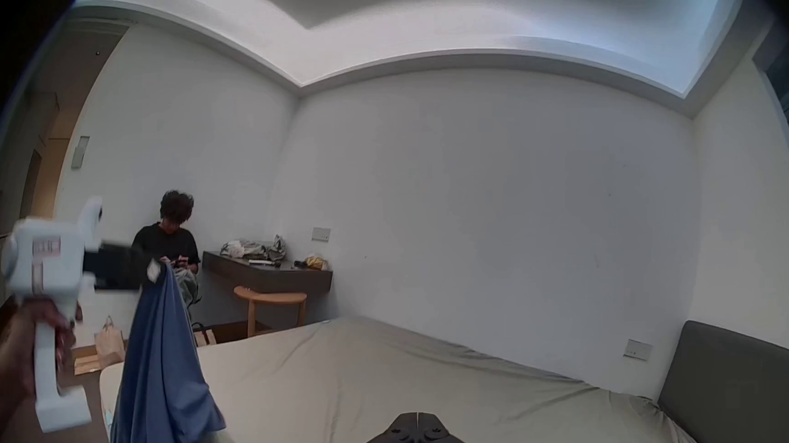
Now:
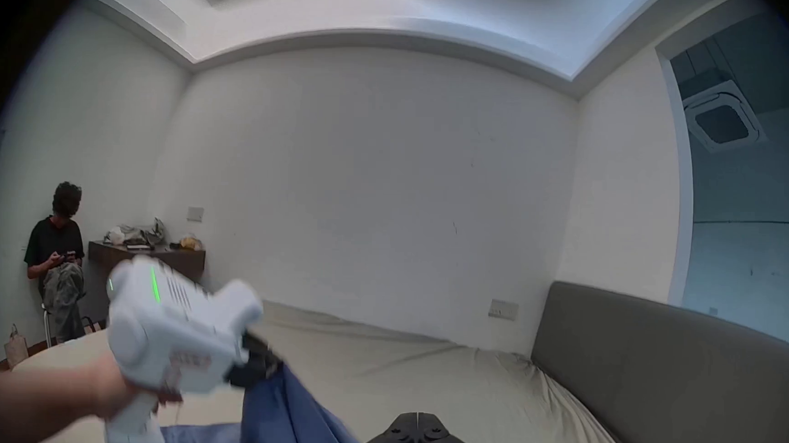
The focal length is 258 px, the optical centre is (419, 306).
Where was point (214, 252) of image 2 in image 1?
[341, 273]
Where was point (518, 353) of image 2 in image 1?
[646, 397]
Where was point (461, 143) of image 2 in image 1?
[595, 172]
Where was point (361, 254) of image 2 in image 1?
[501, 287]
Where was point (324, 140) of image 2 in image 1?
[457, 167]
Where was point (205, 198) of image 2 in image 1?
[330, 220]
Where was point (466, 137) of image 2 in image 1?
[600, 165]
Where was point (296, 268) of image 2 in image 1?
[431, 296]
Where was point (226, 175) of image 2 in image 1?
[353, 199]
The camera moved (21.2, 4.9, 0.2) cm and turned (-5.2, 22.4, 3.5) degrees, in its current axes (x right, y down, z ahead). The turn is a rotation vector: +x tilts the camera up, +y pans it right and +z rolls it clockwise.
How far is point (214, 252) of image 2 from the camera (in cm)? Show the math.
Match in image 1: (341, 273)
Lens distortion: too large to triangulate
Depth by eye ≈ 137.1 cm
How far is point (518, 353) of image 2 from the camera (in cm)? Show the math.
Match in image 1: (646, 397)
Lens distortion: too large to triangulate
Depth by eye ≈ 152.0 cm
